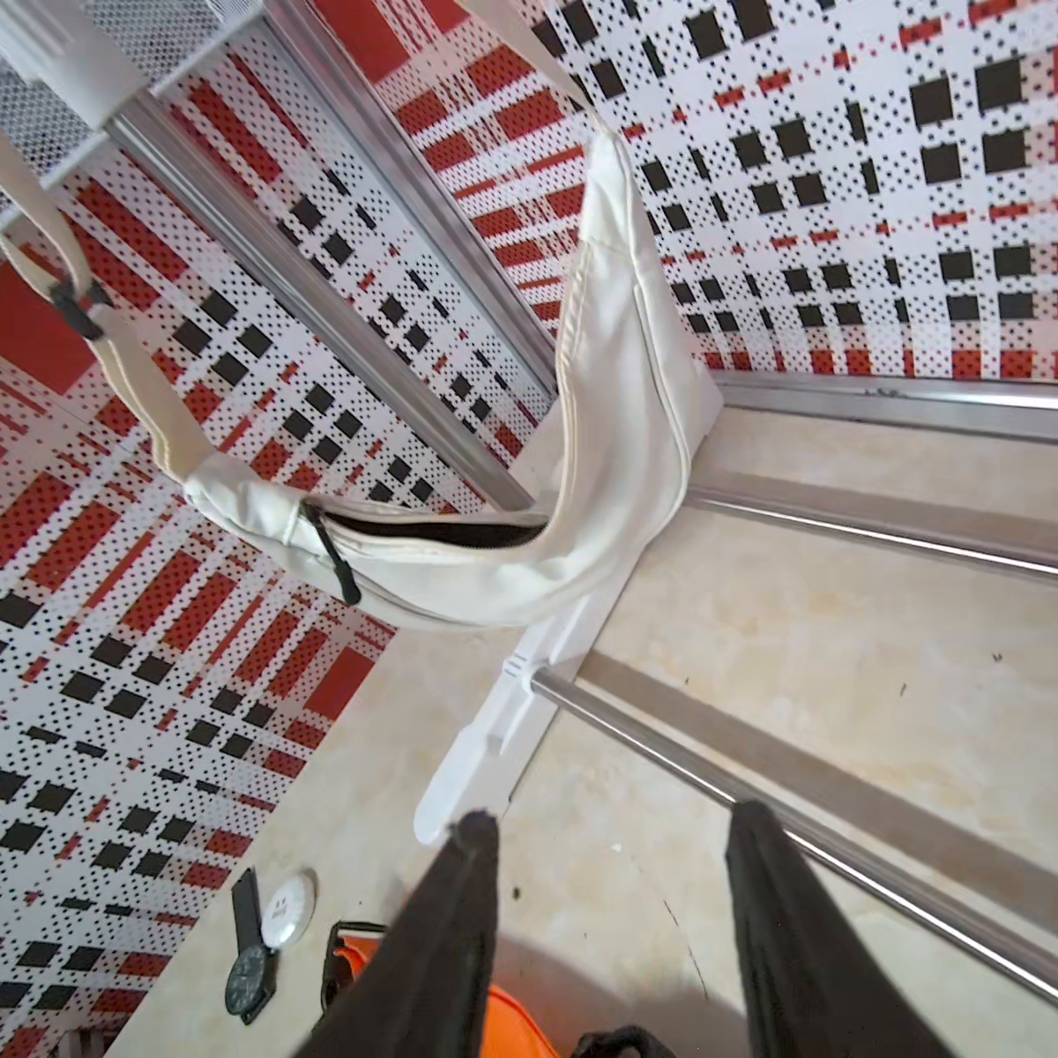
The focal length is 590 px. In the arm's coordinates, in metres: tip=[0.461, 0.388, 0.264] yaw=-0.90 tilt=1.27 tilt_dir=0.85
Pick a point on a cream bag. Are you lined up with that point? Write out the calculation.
Cream bag: pixel (434, 570)
Where the gripper would land if lowered straight down: (895, 1031)
Error right in the image ≈ -0.127 m
Error up in the image ≈ 0.146 m
Image right, in the arm's axes = (cos(yaw), sin(yaw)) = (cos(-0.90), sin(-0.90)) = (0.622, -0.783)
Image up, in the arm's axes = (-sin(yaw), cos(yaw)) = (0.783, 0.622)
Move = error right × image right + error up × image up = -0.127 × (0.622, -0.783) + 0.146 × (0.783, 0.622) = (0.035, 0.190) m
Target = tip + move = (0.461, 0.388) + (0.035, 0.190) = (0.496, 0.578) m
Length of the move = √(0.035² + 0.190²) = 0.193 m
Lined up (within 0.02 m)? 0.193 ≥ 0.02, so no
